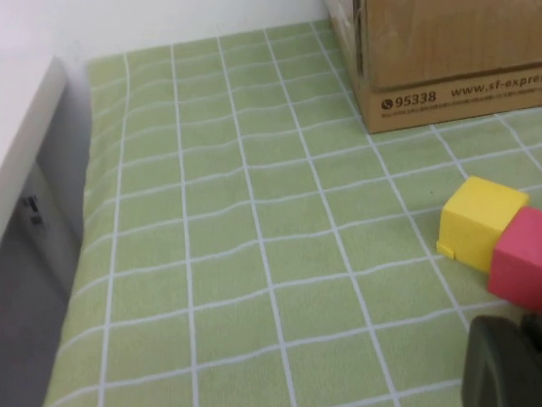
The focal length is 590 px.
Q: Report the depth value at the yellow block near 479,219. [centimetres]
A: That's 32.6cm.
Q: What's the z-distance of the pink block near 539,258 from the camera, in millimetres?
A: It's roughly 298mm from the lens.
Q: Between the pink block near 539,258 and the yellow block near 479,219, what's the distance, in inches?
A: I'd say 1.6in.
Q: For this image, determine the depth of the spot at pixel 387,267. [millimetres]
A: It's 357mm away.
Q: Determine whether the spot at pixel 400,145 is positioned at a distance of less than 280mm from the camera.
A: No
